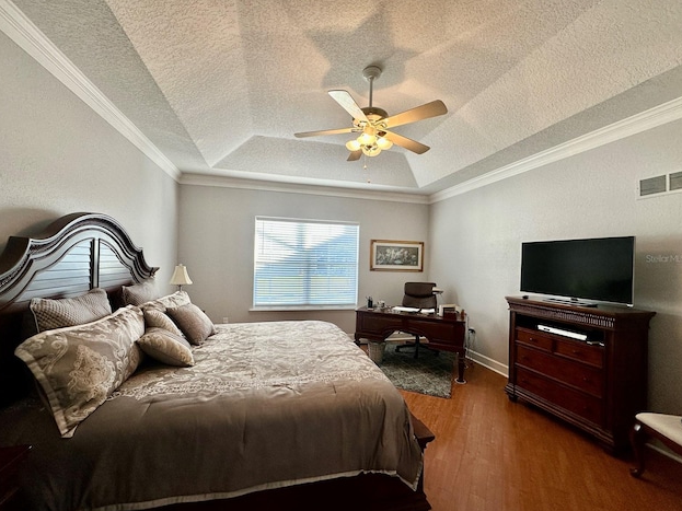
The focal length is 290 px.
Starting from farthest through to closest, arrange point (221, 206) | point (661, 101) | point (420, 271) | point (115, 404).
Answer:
point (420, 271) → point (221, 206) → point (661, 101) → point (115, 404)

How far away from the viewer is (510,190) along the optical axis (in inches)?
146

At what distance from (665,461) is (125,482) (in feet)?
11.2

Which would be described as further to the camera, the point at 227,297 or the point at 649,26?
the point at 227,297

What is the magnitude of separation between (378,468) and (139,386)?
1265 mm

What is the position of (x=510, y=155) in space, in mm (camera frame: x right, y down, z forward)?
(1900, -1118, 3331)

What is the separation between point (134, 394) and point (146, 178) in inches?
99.2

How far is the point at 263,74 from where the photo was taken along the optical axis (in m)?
2.40

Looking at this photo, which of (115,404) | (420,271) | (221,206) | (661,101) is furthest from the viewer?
(420,271)

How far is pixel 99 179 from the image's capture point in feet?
7.38

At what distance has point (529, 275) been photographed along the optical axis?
10.2 ft

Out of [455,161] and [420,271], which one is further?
[420,271]

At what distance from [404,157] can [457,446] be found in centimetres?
354

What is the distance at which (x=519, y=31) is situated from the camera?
192cm

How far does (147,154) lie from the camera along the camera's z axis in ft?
10.2

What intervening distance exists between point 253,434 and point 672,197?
330 centimetres

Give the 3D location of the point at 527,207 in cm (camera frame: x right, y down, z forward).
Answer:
(218, -56, 348)

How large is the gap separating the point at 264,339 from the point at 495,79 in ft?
9.42

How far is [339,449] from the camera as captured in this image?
1.39 meters

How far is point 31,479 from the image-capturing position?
3.62 feet

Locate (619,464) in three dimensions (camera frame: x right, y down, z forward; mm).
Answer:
(1963, 1477, 2088)

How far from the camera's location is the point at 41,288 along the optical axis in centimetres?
158

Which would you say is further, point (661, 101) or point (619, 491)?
point (661, 101)
